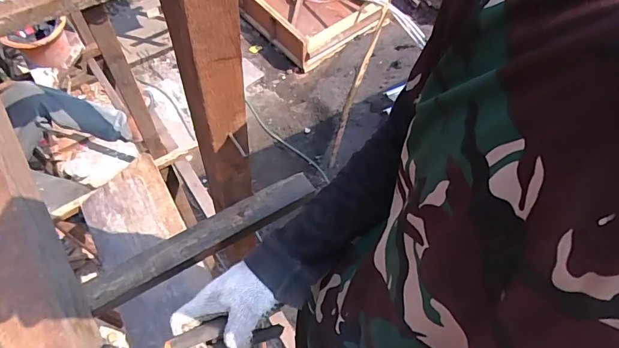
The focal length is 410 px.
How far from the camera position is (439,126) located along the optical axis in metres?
0.262

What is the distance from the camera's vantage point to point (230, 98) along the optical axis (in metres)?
0.469

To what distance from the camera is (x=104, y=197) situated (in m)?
1.415

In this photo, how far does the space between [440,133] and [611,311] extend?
0.134m

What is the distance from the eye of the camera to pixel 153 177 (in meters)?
1.496

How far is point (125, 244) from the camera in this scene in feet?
4.465

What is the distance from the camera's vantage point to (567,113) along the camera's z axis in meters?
0.180

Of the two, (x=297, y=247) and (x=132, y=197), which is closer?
(x=297, y=247)

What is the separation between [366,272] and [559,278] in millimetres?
209

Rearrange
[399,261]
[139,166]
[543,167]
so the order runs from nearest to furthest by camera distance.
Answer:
[543,167], [399,261], [139,166]

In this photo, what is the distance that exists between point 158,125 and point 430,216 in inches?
59.46

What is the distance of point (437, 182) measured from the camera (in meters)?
0.256

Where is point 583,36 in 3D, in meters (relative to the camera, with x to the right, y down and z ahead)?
(0.123, -0.061, 0.185)

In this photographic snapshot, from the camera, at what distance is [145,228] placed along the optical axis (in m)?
1.391

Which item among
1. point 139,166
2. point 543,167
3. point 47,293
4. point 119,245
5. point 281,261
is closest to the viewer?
point 543,167

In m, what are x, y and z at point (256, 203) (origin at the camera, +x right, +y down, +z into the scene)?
(-0.086, 0.048, 0.674)

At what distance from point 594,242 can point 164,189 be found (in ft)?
4.781

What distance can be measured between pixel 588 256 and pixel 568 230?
0.012 m

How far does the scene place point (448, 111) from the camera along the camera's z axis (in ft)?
0.831

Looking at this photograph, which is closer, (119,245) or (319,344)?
(319,344)

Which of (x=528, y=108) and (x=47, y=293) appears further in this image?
(x=47, y=293)

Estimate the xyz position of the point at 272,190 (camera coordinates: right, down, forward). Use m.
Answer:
(-0.061, 0.027, 0.688)

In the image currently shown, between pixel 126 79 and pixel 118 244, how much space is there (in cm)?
53.4
